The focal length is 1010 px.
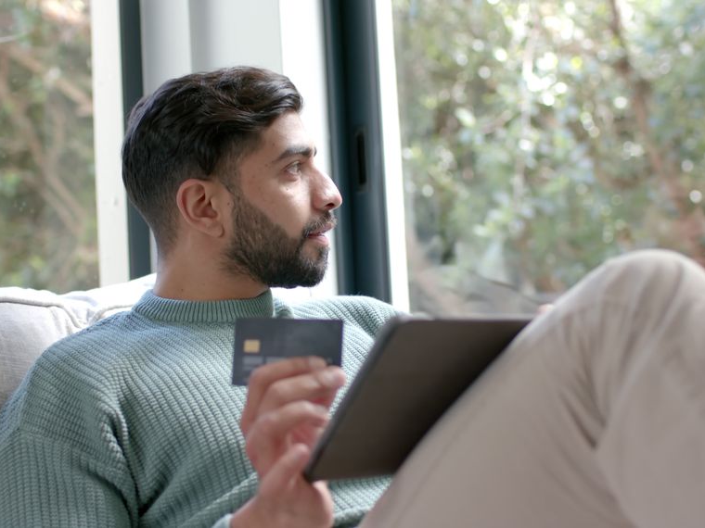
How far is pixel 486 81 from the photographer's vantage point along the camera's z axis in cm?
273

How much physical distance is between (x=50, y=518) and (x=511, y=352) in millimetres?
634

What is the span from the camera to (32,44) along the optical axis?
248 cm

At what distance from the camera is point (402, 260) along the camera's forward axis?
2.59 m

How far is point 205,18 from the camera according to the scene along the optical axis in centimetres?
251

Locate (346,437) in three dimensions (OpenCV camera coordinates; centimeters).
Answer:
(-1, 16, 94)

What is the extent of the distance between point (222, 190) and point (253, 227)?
81mm

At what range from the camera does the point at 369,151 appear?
8.33ft

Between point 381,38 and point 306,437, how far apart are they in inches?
65.8

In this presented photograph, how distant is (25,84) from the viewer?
248 centimetres

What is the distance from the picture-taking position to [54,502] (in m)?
1.23

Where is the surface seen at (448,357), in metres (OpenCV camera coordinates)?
(0.09, 0.09, 0.93)

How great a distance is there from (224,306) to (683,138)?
1315mm

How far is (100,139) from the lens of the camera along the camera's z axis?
2.55 meters

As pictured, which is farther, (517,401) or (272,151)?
(272,151)

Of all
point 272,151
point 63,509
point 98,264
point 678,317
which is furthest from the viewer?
point 98,264

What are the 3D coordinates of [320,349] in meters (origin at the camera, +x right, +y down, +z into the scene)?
(-0.03, 0.09, 1.01)

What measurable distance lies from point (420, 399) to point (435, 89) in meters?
1.86

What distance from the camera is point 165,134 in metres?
1.63

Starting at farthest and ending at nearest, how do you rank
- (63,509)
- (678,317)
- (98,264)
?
(98,264) > (63,509) > (678,317)

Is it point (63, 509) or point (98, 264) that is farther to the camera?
point (98, 264)

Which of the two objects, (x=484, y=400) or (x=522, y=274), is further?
(x=522, y=274)

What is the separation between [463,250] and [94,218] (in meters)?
0.97
